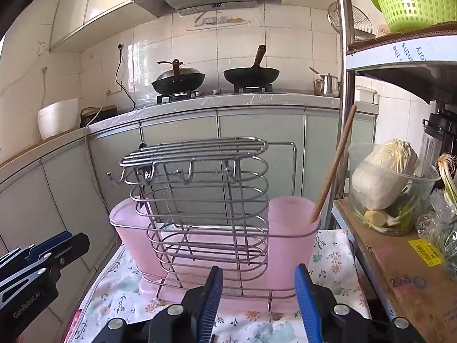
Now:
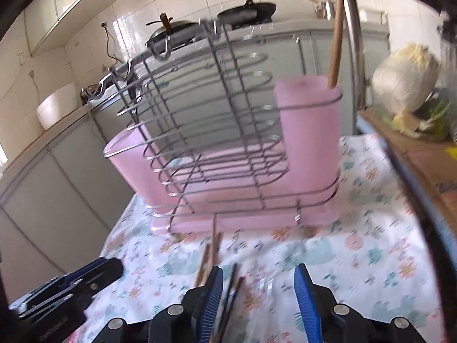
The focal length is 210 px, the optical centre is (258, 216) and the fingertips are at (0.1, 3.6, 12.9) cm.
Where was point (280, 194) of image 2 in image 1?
[257, 288]
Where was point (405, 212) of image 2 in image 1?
[359, 303]
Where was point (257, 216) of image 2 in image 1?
[235, 300]
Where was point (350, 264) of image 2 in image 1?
out of view
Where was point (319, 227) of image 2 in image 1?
[284, 314]
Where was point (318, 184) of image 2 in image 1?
[288, 284]
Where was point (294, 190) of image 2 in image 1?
[268, 286]
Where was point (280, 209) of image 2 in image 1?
[255, 298]
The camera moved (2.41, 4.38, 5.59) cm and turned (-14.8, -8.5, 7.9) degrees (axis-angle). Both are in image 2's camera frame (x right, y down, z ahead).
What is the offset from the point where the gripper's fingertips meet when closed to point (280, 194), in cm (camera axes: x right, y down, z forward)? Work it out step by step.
In image 1: (257, 288)
Lens distortion: too large to triangulate
Depth by eye ≈ 23.3 cm
Right of the camera = (x − centre x) × depth ÷ focal length = (280 − 258) × 23.3 ÷ 210 = 2.4 cm
Down from the camera = (y − centre y) × depth ÷ focal length = (194 − 216) × 23.3 ÷ 210 = -2.4 cm
Offset = (right, down, depth) − fingertips = (2.4, -2.4, 23.3) − (0.1, 3.6, 12.9) = (2.3, -6.0, 10.4) cm
Between the fingers? no
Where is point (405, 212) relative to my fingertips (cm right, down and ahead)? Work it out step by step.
In image 1: (359, 303)
Lens distortion: too large to triangulate
Depth by eye ≈ 21.6 cm
Right of the camera ≈ 18.4 cm
Down from the camera ≈ -0.5 cm
Offset = (right, down, depth) − fingertips = (18.4, -0.5, 21.6) − (0.1, 3.6, 12.9) = (18.3, -4.1, 8.7) cm
Between the fingers? no
